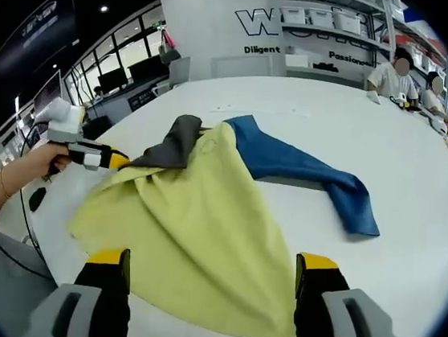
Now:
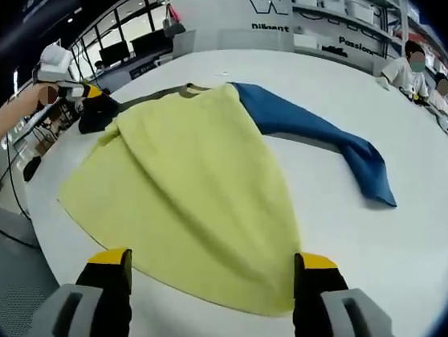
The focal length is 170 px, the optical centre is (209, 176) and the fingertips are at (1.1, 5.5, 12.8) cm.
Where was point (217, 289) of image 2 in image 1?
[218, 318]
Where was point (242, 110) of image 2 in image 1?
[237, 157]
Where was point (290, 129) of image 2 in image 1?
[279, 173]
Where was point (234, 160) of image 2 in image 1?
[230, 208]
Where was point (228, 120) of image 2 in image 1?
[225, 166]
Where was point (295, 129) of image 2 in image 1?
[283, 172]
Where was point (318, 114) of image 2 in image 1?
[306, 151]
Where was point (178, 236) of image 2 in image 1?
[182, 274]
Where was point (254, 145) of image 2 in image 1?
[248, 192]
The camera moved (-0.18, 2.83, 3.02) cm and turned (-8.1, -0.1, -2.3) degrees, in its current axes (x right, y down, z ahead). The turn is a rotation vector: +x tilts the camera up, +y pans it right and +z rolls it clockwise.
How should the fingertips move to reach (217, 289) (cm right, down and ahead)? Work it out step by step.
Same point in image 1: (218, 318)
Lens distortion: too large to triangulate
Estimated depth: about 10.6 cm
Right of the camera: about 0.6 cm
Down from the camera: about 8.3 cm
Offset = (right, down, depth) - fingertips = (0.6, 8.3, 10.6) - (1.1, 5.5, 12.8) = (-0.5, 2.8, -2.2) cm
Between the fingers? no
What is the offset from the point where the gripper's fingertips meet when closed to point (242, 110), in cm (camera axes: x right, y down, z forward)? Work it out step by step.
Same point in image 1: (237, 157)
Lens distortion: too large to triangulate
Estimated depth: about 21.7 cm
Right of the camera: about 4.6 cm
Down from the camera: about -9.0 cm
Offset = (right, down, depth) - fingertips = (4.6, -9.0, 21.7) - (1.1, 5.5, 12.8) = (3.5, -14.5, 8.9) cm
Between the fingers? no
